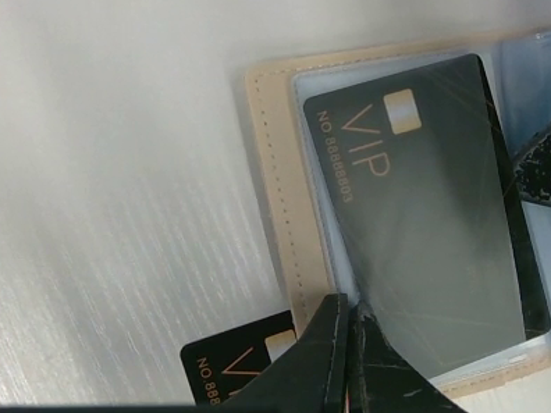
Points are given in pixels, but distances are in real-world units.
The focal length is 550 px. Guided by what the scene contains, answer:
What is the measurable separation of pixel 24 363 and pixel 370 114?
0.363ft

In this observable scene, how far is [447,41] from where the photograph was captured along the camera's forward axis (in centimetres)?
15.9

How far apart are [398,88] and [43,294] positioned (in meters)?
0.108

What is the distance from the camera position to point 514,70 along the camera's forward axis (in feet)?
0.511

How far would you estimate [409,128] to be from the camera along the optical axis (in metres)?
0.149

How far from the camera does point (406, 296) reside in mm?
149

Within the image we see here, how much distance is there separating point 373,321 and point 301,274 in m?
0.033

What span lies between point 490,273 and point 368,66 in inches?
2.70

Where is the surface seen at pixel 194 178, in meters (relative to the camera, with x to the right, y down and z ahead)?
(-0.021, -0.007, 0.149)

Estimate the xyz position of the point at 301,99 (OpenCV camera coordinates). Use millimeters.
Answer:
(7, -29, 151)

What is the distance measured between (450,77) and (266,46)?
5.2cm

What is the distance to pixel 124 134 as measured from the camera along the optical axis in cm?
14.8

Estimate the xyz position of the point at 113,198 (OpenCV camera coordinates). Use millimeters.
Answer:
(-41, -2, 147)

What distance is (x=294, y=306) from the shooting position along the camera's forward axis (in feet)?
0.490

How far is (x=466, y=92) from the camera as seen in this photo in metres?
0.150

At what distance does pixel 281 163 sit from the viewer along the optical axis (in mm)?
151

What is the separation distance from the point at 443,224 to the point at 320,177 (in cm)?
3.7

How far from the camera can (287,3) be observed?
0.154 metres
